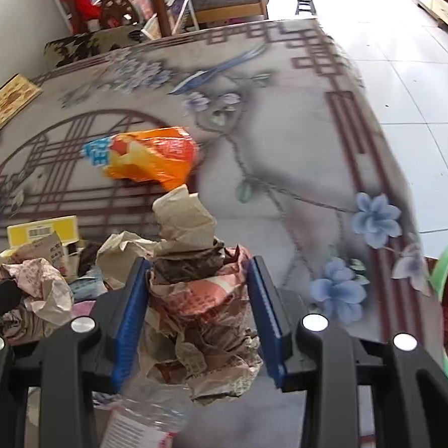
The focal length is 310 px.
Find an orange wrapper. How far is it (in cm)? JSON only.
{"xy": [163, 153], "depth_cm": 36.3}
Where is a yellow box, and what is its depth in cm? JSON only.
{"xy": [65, 226], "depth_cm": 33.5}
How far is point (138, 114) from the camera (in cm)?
48.3
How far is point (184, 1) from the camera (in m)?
1.64
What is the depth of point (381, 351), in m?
0.07
